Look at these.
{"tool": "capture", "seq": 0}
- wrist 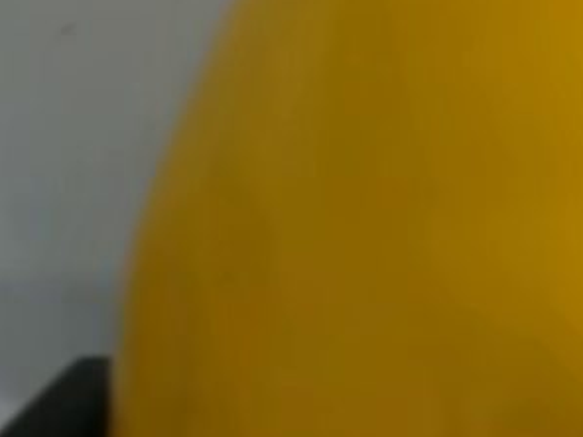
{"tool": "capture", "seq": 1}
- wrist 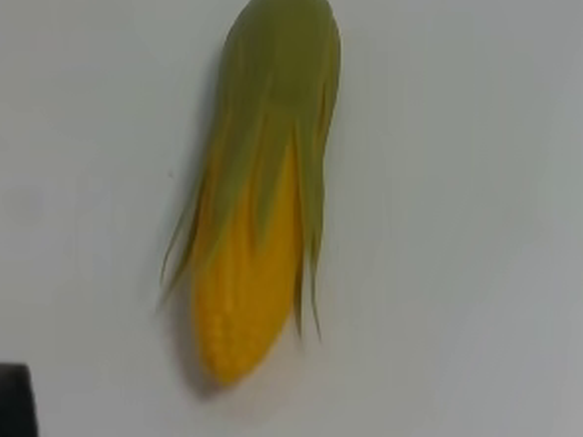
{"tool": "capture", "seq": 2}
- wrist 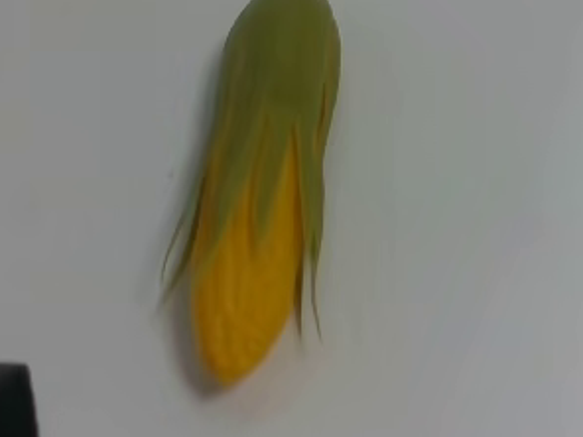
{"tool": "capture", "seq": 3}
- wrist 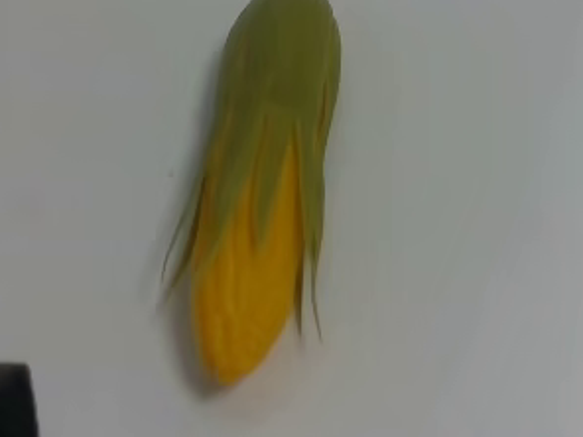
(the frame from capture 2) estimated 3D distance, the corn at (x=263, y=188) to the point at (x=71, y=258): 8.7 centimeters
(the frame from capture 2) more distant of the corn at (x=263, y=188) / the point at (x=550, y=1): the point at (x=550, y=1)
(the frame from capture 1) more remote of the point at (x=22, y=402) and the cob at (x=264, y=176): the cob at (x=264, y=176)
